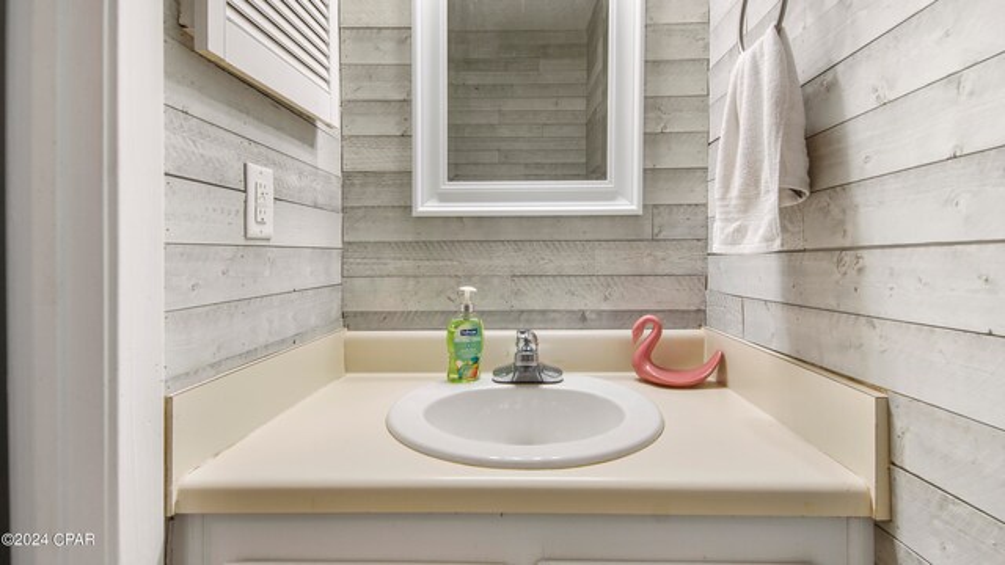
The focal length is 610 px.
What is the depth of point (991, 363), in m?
0.665
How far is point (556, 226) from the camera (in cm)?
136.9
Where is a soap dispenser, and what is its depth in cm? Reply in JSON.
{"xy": [464, 341], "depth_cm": 123.4}
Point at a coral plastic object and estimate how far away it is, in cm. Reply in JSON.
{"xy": [655, 369], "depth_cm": 128.3}
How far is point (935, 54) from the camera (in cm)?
73.5
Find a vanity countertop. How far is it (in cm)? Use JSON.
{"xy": [415, 482], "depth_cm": 81.9}
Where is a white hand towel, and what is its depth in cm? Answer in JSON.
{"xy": [760, 149], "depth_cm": 97.1}
